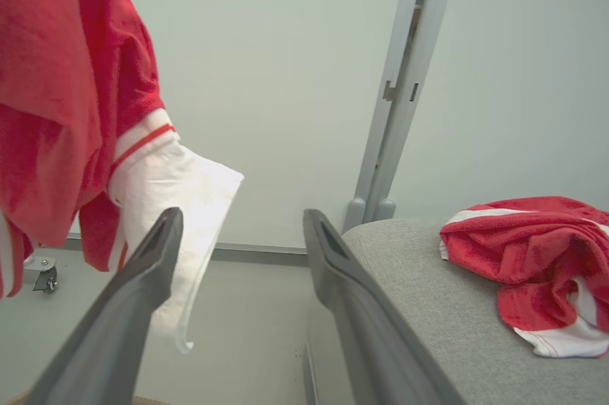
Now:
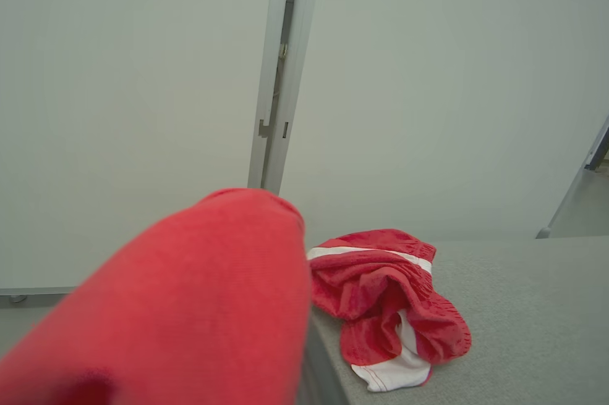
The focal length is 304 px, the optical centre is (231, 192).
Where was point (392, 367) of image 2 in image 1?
[562, 336]
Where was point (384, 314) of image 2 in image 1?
[556, 280]
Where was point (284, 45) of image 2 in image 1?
out of view
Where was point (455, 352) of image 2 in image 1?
out of view
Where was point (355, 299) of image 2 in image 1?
[521, 261]
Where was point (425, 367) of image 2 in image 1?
[605, 339]
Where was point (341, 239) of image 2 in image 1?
[490, 205]
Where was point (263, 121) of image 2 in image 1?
[390, 83]
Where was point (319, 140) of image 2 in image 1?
[454, 103]
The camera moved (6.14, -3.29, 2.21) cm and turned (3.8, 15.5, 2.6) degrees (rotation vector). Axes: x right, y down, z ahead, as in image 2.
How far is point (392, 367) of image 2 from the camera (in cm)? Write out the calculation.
Match in image 1: (562, 336)
Lens distortion: too large to triangulate
Estimated depth ≈ 26.6 cm
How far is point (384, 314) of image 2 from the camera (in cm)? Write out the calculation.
Match in image 1: (556, 280)
Lens distortion: too large to triangulate
Estimated depth ≈ 28.1 cm
